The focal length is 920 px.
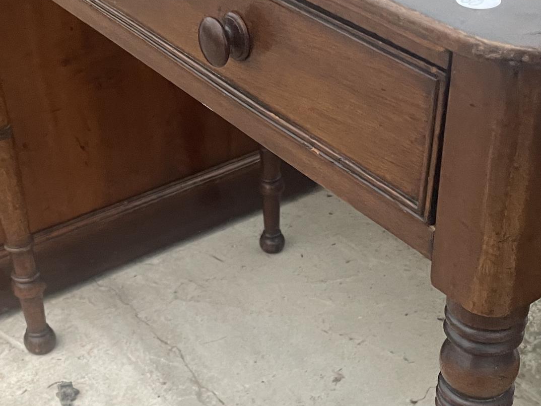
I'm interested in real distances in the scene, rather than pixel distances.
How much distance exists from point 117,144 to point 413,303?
0.62 meters

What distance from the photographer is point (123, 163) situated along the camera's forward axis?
175 centimetres

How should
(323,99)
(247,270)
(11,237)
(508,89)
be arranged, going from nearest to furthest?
(508,89)
(323,99)
(11,237)
(247,270)

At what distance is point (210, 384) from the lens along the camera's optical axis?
1.52 meters

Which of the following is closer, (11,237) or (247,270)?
(11,237)

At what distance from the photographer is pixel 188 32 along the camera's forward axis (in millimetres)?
791

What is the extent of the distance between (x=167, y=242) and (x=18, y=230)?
42 centimetres

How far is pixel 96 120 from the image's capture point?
1.67 metres

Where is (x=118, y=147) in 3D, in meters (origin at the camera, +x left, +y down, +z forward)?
(0.28, -0.10, 1.73)

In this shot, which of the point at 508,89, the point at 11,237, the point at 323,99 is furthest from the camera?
the point at 11,237

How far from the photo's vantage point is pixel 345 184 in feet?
2.23

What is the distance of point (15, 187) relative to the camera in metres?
1.48

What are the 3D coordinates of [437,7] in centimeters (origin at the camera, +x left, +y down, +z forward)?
(-10, -11, 55)

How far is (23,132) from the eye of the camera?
1.59m

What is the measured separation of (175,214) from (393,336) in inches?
20.4

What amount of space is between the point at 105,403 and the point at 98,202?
422mm

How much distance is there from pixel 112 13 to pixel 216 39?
0.74 ft

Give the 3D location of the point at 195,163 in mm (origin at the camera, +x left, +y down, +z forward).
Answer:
(151, -78, 1861)

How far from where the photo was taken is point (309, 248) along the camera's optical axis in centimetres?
186

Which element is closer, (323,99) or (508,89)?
(508,89)

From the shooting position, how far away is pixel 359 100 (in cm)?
63

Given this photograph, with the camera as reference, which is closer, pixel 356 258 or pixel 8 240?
pixel 8 240

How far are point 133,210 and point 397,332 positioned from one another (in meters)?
0.56
